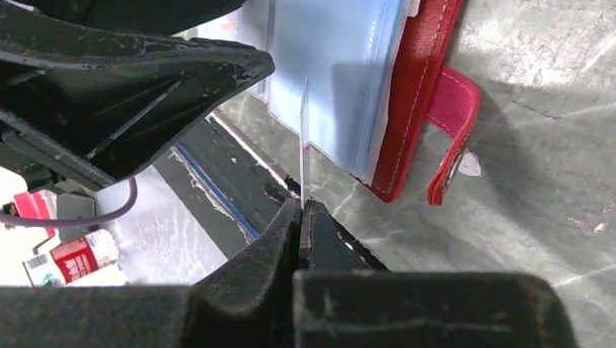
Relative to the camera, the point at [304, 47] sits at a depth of 0.180 m.
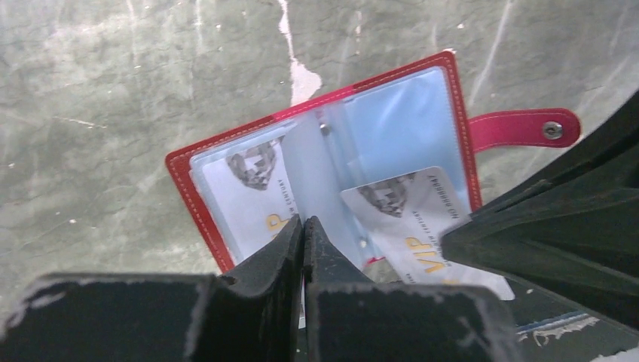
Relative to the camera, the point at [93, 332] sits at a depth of 0.031 m.
